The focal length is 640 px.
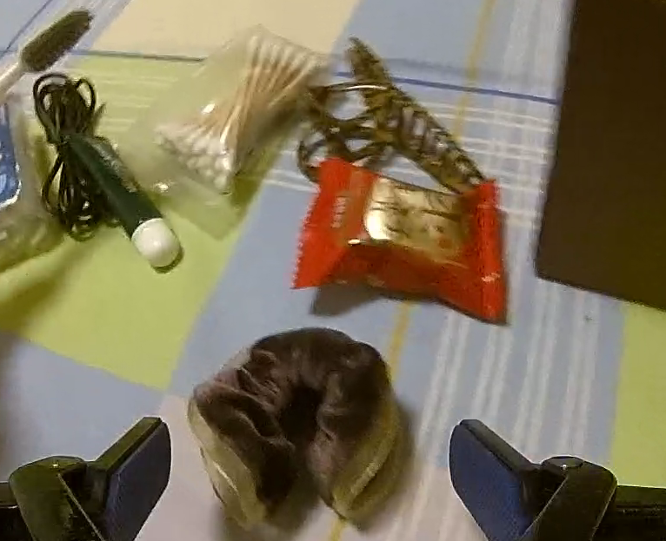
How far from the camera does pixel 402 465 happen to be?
18.8cm

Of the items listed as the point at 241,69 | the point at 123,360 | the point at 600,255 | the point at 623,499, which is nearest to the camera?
the point at 623,499

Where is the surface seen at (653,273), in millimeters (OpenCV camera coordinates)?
(103, 1, 191)

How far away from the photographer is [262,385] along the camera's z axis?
14.6 centimetres

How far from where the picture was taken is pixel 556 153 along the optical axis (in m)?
0.17

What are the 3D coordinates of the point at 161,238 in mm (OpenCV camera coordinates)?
(-64, -12, 236)

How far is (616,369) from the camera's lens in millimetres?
195

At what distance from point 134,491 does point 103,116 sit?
0.24 metres

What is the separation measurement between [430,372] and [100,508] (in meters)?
0.13

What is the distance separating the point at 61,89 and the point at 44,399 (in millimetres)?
156

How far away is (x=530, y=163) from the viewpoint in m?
0.25

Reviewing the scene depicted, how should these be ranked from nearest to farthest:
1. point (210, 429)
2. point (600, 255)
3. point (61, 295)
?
point (210, 429) < point (600, 255) < point (61, 295)

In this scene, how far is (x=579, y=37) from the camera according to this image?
0.14 m

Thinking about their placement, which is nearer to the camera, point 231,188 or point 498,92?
point 231,188

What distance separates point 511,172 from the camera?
0.815 ft

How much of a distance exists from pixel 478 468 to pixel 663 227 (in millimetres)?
102

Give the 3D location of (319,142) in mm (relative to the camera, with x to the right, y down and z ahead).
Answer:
(-5, -54, 270)

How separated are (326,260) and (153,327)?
70 mm

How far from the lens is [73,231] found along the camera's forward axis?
0.845 ft

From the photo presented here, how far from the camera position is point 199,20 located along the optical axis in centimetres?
33.9

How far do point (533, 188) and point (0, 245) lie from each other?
0.22 metres

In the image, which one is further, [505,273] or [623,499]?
[505,273]

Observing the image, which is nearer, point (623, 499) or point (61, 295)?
point (623, 499)
